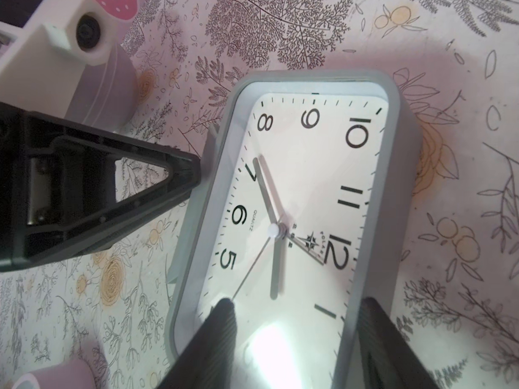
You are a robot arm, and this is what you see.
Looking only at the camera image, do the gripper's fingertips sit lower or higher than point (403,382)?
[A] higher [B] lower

A

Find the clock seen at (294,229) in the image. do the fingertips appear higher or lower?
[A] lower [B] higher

A

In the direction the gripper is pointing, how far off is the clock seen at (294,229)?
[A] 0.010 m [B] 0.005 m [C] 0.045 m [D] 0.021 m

C

